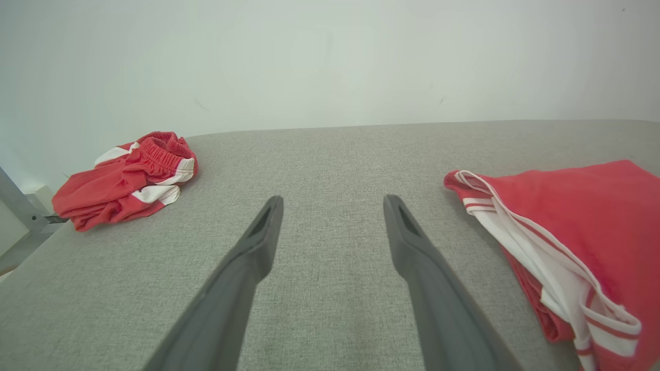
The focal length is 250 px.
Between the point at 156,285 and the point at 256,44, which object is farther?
the point at 256,44

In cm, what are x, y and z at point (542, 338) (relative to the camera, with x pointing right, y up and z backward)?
(14.4, -9.6, -15.9)

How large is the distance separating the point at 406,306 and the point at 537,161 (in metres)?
0.28

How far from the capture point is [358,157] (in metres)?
0.34

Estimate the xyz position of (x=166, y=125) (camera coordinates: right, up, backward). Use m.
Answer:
(-0.403, 0.175, -0.617)

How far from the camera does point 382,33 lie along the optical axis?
520mm

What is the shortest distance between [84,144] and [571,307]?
960mm

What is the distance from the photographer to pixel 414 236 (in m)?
0.08

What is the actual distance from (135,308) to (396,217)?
0.710ft

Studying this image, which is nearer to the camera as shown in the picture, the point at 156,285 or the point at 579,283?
the point at 579,283

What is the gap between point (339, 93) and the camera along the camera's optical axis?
584 millimetres

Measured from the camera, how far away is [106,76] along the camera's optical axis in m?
0.55

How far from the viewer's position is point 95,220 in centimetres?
25.2

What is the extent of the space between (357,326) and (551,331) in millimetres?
131

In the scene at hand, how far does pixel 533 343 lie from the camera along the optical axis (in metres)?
0.16

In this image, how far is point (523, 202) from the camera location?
0.713ft

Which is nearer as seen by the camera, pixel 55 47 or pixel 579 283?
pixel 579 283

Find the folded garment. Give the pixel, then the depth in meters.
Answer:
(578, 241), 0.171 meters
